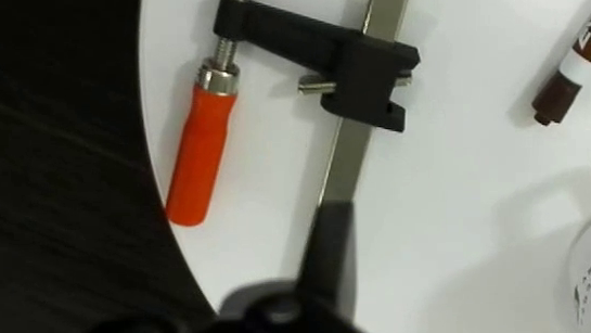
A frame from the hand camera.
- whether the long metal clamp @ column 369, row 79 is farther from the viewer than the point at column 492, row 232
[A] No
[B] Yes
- A
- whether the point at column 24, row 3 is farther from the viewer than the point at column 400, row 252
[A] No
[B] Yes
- B
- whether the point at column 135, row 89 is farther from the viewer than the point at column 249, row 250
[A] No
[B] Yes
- B
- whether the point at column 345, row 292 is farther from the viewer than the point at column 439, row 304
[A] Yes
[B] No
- B
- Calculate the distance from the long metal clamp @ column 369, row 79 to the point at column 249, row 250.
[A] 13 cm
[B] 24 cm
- A
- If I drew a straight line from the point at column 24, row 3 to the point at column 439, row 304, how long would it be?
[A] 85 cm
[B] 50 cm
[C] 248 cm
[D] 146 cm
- A
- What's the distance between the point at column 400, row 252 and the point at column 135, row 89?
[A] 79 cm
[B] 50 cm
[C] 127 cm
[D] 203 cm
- A
